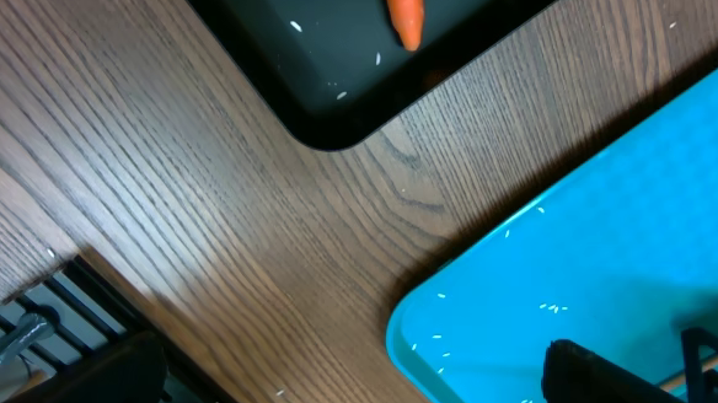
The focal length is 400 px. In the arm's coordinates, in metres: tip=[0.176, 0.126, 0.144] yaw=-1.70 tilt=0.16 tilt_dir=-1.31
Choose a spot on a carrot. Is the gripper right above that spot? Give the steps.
Carrot: at (412, 20)
Going straight down, the gripper lands at: (315, 170)
Offset right in the image: about 0.048 m
Offset up in the image: about 0.081 m
Image right, in the arm's axes = (cos(yaw), sin(yaw)) = (cos(-1.70), sin(-1.70)) = (-0.129, -0.992)
Image up, in the arm's axes = (-sin(yaw), cos(yaw)) = (0.992, -0.129)
Move = offset right * image right + offset up * image up = 0.048 * (-0.129, -0.992) + 0.081 * (0.992, -0.129) = (0.074, -0.058) m
New position = tip + move = (0.176, 0.126) + (0.074, -0.058) = (0.250, 0.068) m
Length of the move = sqrt(0.074^2 + (-0.058)^2) = 0.094 m
Lined up (within 0.02 m)? 0.094 >= 0.02, so no
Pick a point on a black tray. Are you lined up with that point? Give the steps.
Black tray: at (303, 65)
Going straight down, the gripper lands at: (315, 170)
Offset right in the image: about -0.005 m
Offset up in the image: about 0.059 m
Image right, in the arm's axes = (cos(yaw), sin(yaw)) = (cos(-1.70), sin(-1.70)) = (-0.129, -0.992)
Image up, in the arm's axes = (-sin(yaw), cos(yaw)) = (0.992, -0.129)
Move = offset right * image right + offset up * image up = -0.005 * (-0.129, -0.992) + 0.059 * (0.992, -0.129) = (0.059, -0.003) m
New position = tip + move = (0.176, 0.126) + (0.059, -0.003) = (0.235, 0.123) m
Length of the move = sqrt(0.059^2 + (-0.003)^2) = 0.059 m
Lined up (within 0.02 m)? 0.059 >= 0.02, so no
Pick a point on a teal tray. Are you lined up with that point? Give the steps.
Teal tray: at (620, 250)
Going straight down, the gripper lands at: (315, 170)
Offset right in the image: about 0.219 m
Offset up in the image: about -0.064 m
Image right, in the arm's axes = (cos(yaw), sin(yaw)) = (cos(-1.70), sin(-1.70)) = (-0.129, -0.992)
Image up, in the arm's axes = (-sin(yaw), cos(yaw)) = (0.992, -0.129)
Move = offset right * image right + offset up * image up = 0.219 * (-0.129, -0.992) + (-0.064) * (0.992, -0.129) = (-0.092, -0.209) m
New position = tip + move = (0.176, 0.126) + (-0.092, -0.209) = (0.084, -0.083) m
Length of the move = sqrt((-0.092)^2 + (-0.209)^2) = 0.228 m
Lined up (within 0.02 m)? 0.228 >= 0.02, so no
